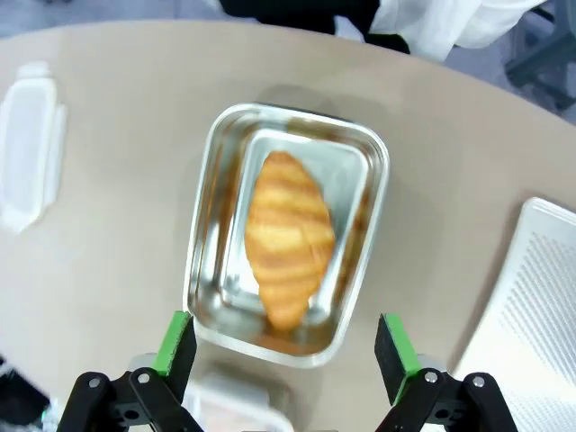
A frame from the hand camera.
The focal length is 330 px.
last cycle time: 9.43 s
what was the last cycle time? 9.43 s
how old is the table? can't tell from the photo
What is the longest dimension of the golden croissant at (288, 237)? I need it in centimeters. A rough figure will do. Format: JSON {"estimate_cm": 13}
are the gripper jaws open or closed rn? open
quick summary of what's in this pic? A croissant sits in a shiny rectangular metal pan, with a perforated tray off to the right.
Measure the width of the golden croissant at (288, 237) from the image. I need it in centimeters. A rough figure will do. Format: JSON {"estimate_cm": 7}
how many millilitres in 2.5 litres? 2500 mL
